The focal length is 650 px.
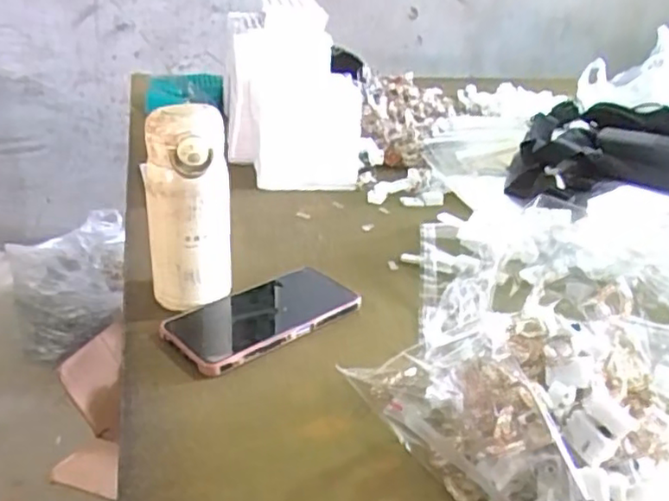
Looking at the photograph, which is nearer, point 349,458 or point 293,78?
point 349,458

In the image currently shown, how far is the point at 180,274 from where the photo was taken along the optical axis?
1.799ft

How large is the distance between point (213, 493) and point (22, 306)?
135.8cm

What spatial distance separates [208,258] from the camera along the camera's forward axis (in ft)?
1.794

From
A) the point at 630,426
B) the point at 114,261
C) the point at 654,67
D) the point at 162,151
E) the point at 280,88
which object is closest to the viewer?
the point at 630,426

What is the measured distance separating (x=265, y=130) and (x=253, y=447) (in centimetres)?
49.7

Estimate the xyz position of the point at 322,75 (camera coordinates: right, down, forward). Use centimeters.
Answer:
(-1.6, -23.7, 87.8)

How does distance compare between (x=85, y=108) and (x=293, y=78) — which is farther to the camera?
(x=85, y=108)

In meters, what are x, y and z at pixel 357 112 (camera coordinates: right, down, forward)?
(0.032, -0.194, 0.915)

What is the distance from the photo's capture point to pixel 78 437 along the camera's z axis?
1402mm

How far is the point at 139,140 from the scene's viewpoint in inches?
36.17

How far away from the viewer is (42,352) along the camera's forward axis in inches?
61.35

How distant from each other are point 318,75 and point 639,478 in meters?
0.653

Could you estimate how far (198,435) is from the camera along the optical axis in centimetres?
43.8

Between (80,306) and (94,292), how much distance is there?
44mm

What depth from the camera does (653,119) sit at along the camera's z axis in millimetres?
1024

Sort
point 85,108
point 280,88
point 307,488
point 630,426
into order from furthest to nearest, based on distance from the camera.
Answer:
point 85,108, point 280,88, point 307,488, point 630,426

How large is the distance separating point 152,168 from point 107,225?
1.222 metres

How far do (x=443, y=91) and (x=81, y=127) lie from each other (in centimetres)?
116.8

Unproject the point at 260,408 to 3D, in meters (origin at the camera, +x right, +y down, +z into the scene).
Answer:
(-0.053, 0.113, 0.467)

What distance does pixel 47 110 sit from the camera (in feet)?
6.268

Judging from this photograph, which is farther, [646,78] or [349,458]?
[646,78]

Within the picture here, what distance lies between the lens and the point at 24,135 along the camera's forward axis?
6.368ft
